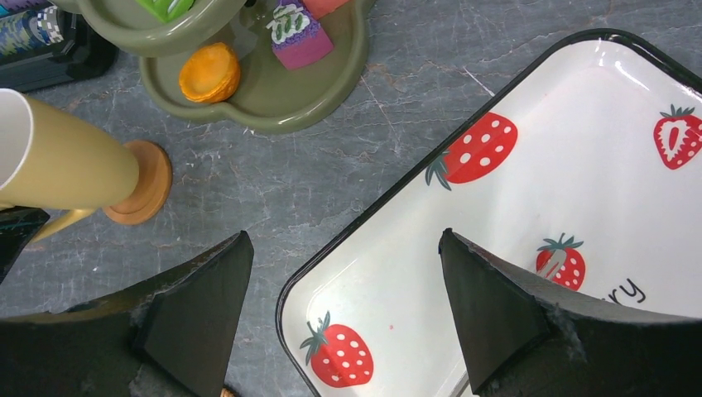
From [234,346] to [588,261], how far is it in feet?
0.95

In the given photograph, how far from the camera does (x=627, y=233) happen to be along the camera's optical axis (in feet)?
0.81

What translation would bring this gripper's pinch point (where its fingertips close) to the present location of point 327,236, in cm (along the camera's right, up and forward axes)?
(-1.7, -1.5, 15.9)

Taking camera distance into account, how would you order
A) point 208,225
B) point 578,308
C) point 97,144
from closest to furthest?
point 578,308 → point 97,144 → point 208,225

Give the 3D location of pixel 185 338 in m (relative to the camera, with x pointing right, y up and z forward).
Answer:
(-0.041, -0.035, 0.089)

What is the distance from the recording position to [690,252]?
23.7 cm

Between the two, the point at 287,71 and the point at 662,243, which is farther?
the point at 287,71

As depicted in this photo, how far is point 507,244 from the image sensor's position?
0.877ft

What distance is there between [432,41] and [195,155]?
0.823 ft

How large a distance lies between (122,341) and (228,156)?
0.992ft

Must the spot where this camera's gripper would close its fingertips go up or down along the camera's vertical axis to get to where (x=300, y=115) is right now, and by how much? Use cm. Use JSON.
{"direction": "up", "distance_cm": 9.1}

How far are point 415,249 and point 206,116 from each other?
236 mm

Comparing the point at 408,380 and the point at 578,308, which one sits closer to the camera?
the point at 578,308

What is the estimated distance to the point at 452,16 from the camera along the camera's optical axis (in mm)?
312

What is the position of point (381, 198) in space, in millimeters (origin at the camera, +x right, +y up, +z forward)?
(25, 1, 286)

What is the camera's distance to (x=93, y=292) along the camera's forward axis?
1.198ft

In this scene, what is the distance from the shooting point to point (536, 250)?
0.858 feet

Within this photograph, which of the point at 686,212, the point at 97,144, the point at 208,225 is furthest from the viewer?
the point at 208,225

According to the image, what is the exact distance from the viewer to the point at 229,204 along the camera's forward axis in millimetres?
340

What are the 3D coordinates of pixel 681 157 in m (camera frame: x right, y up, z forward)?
(0.231, 0.029, 0.246)

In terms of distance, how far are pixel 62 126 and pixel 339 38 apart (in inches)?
9.23

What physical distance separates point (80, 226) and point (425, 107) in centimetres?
38.0

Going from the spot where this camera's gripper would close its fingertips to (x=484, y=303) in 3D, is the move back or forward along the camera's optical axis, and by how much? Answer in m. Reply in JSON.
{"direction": "back", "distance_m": 0.049}

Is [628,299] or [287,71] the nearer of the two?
[628,299]

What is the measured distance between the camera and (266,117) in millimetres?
336

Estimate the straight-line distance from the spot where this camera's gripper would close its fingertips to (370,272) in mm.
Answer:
148

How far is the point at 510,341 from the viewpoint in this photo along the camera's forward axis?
8.6 cm
